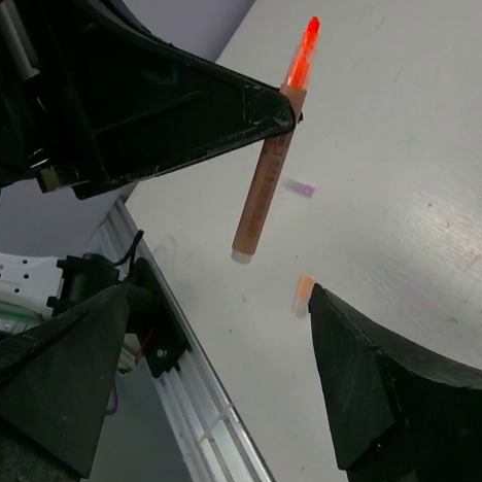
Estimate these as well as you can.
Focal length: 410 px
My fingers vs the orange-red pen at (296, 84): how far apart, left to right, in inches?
1.2 in to the right
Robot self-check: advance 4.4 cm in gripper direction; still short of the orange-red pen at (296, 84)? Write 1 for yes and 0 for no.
1
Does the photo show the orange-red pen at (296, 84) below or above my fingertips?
above
